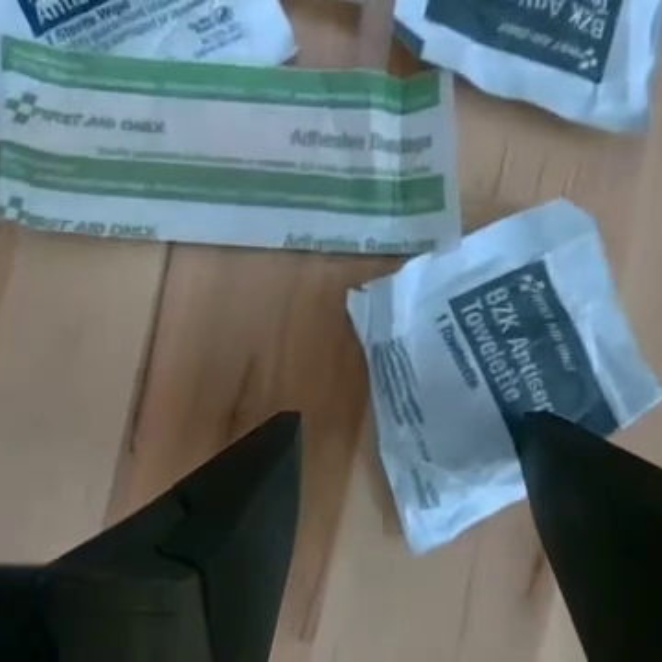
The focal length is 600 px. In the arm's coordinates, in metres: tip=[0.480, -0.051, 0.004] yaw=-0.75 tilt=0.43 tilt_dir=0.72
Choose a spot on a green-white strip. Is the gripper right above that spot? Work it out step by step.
Green-white strip: at (85, 175)
Going straight down, the gripper lands at: (417, 430)
Gap right in the image: about -0.062 m
Gap up in the image: about 0.047 m
Image right, in the arm's axes = (cos(yaw), sin(yaw)) = (cos(-0.75), sin(-0.75)) = (0.732, -0.682)
Image up, in the arm's axes = (-sin(yaw), cos(yaw)) = (0.682, 0.732)
Move = gap right * image right + gap up * image up = -0.062 * (0.732, -0.682) + 0.047 * (0.682, 0.732) = (-0.013, 0.077) m
Goal = tip + move = (0.480, -0.051) + (-0.013, 0.077) = (0.467, 0.026) m
Distance to move = sqrt((-0.013)^2 + 0.077^2) = 0.078 m
Lined up (within 0.02 m)? 0.078 >= 0.02, so no
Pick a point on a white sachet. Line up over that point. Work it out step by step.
White sachet: at (493, 331)
Going straight down, the gripper lands at: (417, 430)
Gap right in the image: about 0.015 m
Gap up in the image: about 0.019 m
Image right, in the arm's axes = (cos(yaw), sin(yaw)) = (cos(-0.75), sin(-0.75)) = (0.732, -0.682)
Image up, in the arm's axes = (-sin(yaw), cos(yaw)) = (0.682, 0.732)
Move = gap right * image right + gap up * image up = 0.015 * (0.732, -0.682) + 0.019 * (0.682, 0.732) = (0.024, 0.004) m
Goal = tip + move = (0.480, -0.051) + (0.024, 0.004) = (0.504, -0.047) m
Distance to move = sqrt(0.024^2 + 0.004^2) = 0.024 m
Lined up to begin with (within 0.02 m)? 0.024 >= 0.02, so no
